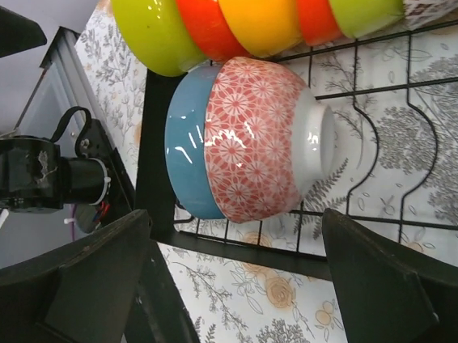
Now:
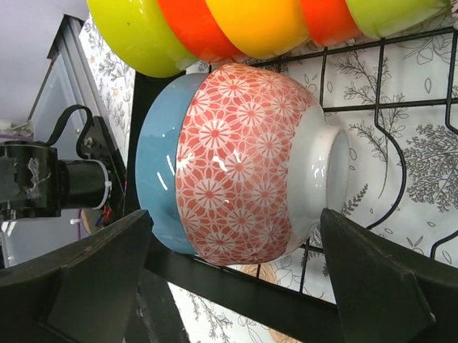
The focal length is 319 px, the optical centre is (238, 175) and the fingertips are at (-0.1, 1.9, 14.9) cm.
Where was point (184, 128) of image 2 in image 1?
[211, 100]
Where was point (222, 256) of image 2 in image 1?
[237, 208]
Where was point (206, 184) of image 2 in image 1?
[229, 142]
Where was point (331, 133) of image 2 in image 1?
[321, 108]
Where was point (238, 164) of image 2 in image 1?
[255, 126]
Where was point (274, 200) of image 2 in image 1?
[282, 155]
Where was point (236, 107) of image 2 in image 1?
[251, 84]
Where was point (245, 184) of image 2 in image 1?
[260, 141]
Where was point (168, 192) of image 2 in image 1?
[197, 150]
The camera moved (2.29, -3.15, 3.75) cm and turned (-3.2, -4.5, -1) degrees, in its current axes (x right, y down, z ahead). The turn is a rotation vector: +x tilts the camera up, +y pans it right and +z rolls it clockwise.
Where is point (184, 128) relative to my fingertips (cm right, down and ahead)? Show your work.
Match in image 1: (211, 100)
Lens distortion: small
Without the rotation = (211, 100) rotated by (3.2, 4.5, 1) degrees = (237, 81)
Parallax in x = 237 - 184 = 53 px
Pixels from centre = 237 - 238 = -1 px
Depth = (focal length × move right - pixels from centre × move ahead) / parallax = (319 × 2.29 - (-1) × 3.75) / 53 = (730.51 - (-3.75)) / 53 = 734.26 / 53 = 13.9 cm
Right of the camera = (x - centre x) × depth / focal length = (184 - 238) × 13.9 / 319 = -2.4 cm
Down from the camera = (y - centre y) × depth / focal length = (128 - 175) × 13.9 / 319 = -2.0 cm
From the fingertips = (right, down, depth) - fingertips = (-2.4, -2.0, 13.9) - (-0.1, 1.9, 14.9) = (-2.3, -3.9, -1.0) cm
Between the fingers? no
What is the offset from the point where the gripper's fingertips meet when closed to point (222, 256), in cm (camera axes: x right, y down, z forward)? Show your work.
Match in image 1: (237, 208)
Lens distortion: small
Without the rotation = (237, 208) rotated by (3.2, 4.5, 1) degrees = (262, 190)
Parallax in y = 190 - 256 = -66 px
Pixels from centre = 190 - 175 = 15 px
Depth = (focal length × move down - pixels from centre × move ahead) / parallax = (319 × (-3.15) - 15 × 3.75) / (-66) = (-1004.85 - 56.25) / (-66) = -1061.1 / (-66) = 16.1 cm
Right of the camera = (x - centre x) × depth / focal length = (222 - 238) × 16.1 / 319 = -0.8 cm
Down from the camera = (y - centre y) × depth / focal length = (256 - 175) × 16.1 / 319 = 4.1 cm
From the fingertips = (right, down, depth) - fingertips = (-0.8, 4.1, 16.1) - (-0.1, 1.9, 14.9) = (-0.7, 2.2, 1.2) cm
Between the fingers? no
